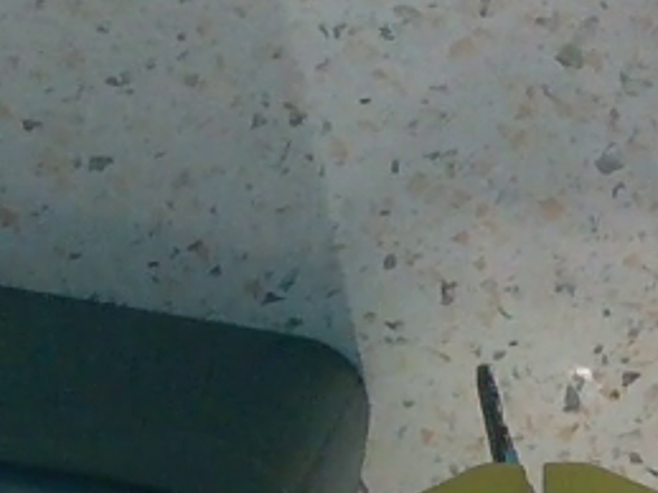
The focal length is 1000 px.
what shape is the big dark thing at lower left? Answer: It looks like a block or slab with a rounded corner on its right side.
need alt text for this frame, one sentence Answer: Wrist camera view of a pale speckled surface with a dark rounded object at lower left, and a thin dark object near yellow-green gripper tips at the bottom edge.
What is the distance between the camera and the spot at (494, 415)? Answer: 15.3cm
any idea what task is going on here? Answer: It's not certain from one frame, but the gripper may be lining up with the thin dark object just ahead of its fingers.
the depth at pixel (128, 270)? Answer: 16.1cm
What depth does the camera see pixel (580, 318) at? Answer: 15.1cm
